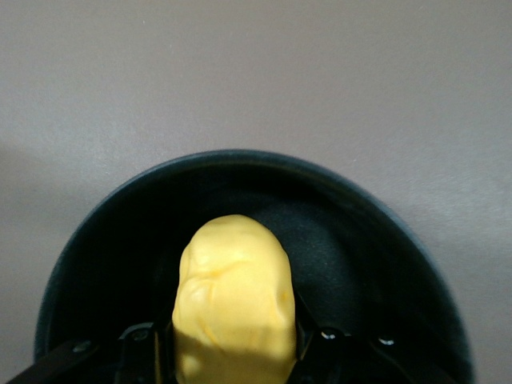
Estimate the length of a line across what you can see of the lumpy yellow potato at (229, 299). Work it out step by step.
Real size ≈ 4.8 cm
Endpoints: (176, 299), (294, 299)
Size in the image = 294 - 176 = 118 px
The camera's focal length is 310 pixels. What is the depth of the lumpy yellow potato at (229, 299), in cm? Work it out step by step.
Depth = focal length * real size / size in the image = 310 * 4.8 / 118 = 12.6 cm
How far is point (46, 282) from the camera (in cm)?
22.3
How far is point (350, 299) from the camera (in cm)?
18.3
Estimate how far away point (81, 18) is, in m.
0.231
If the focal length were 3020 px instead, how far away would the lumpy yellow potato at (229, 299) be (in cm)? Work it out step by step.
Depth = focal length * real size / size in the image = 3020 * 4.8 / 118 = 122.8 cm
